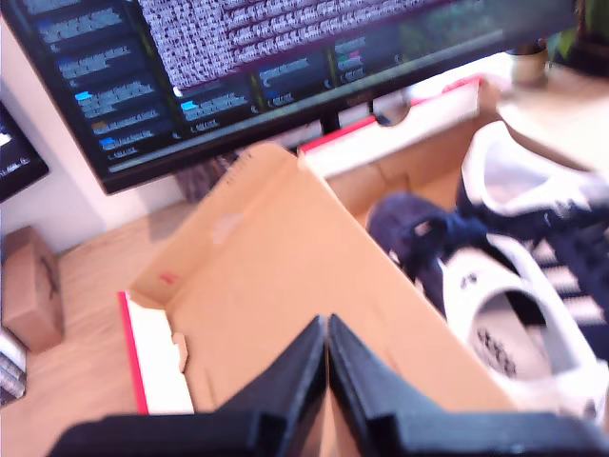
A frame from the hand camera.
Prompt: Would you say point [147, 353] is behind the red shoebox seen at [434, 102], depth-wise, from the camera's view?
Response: No

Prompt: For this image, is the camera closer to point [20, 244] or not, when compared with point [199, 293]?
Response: No

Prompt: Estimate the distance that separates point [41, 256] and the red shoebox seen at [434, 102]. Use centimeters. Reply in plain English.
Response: roughly 47 cm

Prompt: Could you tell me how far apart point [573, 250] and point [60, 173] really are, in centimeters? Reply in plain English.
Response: It's about 53 cm.

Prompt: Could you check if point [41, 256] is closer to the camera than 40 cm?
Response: No

